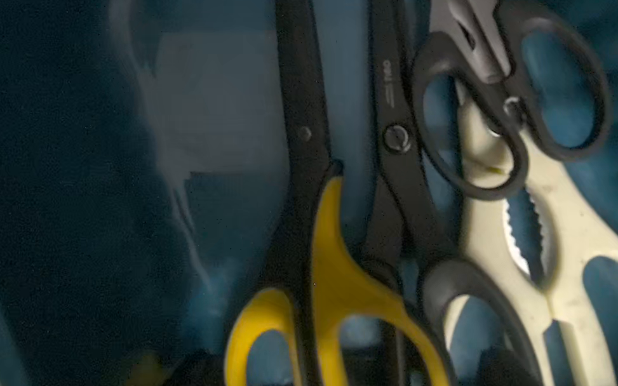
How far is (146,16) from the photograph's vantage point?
0.462 feet

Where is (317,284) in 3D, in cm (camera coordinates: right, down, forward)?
(0.3, 2.4, 12.8)

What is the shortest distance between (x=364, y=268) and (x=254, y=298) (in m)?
0.035

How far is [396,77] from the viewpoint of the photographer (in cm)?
13.4

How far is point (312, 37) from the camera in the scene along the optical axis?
13.5 cm

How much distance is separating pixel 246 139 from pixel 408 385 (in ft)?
0.287

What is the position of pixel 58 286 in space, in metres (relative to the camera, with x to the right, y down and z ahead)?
(-0.053, 0.018, 0.099)

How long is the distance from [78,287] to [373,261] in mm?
79

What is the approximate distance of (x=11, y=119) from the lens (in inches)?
3.90

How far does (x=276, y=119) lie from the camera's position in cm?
14.3

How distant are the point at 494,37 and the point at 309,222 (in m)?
0.080

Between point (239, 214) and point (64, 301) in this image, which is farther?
point (239, 214)

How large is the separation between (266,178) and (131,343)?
5.7 cm

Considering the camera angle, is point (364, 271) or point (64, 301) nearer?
point (64, 301)

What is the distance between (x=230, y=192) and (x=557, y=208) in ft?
0.350

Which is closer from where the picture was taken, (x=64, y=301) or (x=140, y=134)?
(x=64, y=301)

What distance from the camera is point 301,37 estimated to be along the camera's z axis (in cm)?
13.5

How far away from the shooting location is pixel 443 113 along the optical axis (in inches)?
5.49

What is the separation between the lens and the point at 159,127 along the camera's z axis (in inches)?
5.68

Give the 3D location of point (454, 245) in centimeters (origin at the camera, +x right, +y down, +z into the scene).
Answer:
(4.5, 1.5, 13.2)

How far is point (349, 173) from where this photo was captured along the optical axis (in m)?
0.144
